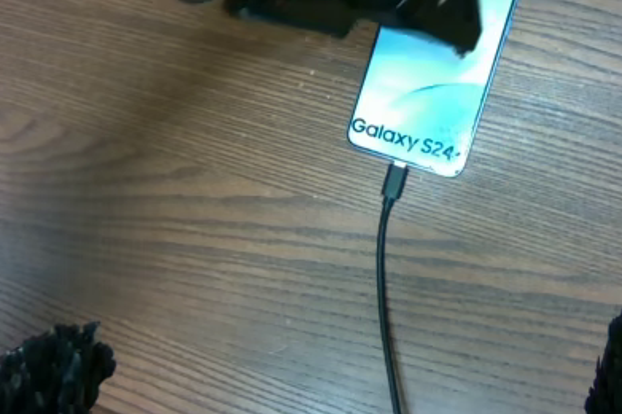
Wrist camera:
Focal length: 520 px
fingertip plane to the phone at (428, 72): 23.7 cm
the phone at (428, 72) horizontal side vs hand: right
